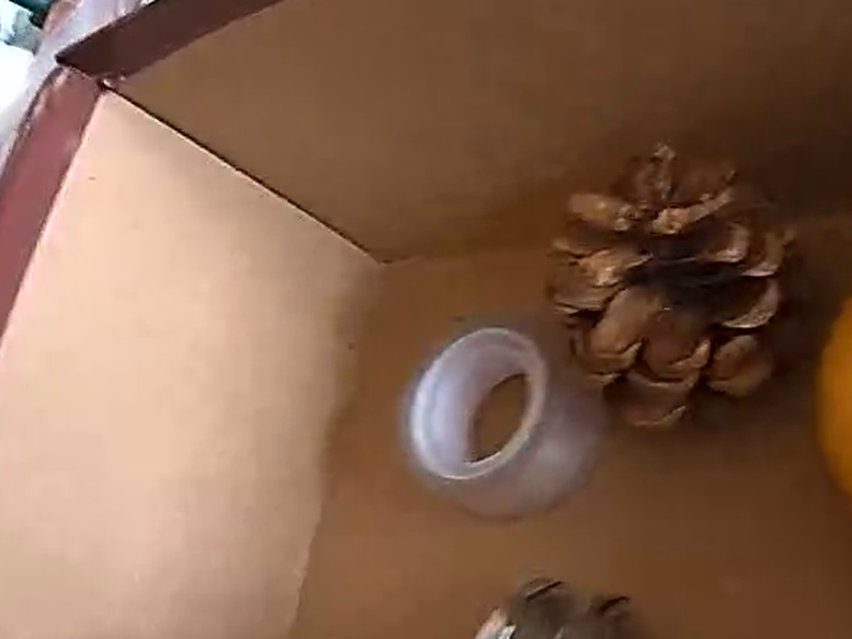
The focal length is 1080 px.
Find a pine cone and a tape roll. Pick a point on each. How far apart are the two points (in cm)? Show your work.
Pine cone: pixel (663, 286), depth ≈ 18.4 cm
Tape roll: pixel (550, 450), depth ≈ 21.5 cm
Gap across the image ≈ 3.4 cm
Depth gap = 21.5 - 18.4 = 3.1 cm
Total distance = sqrt(gap across the image^2 + depth gap^2) = sqrt(3.4^2 + 3.1^2) = 4.6 cm
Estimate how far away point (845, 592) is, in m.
0.176
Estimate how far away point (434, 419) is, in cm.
23.8
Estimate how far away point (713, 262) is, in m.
0.181
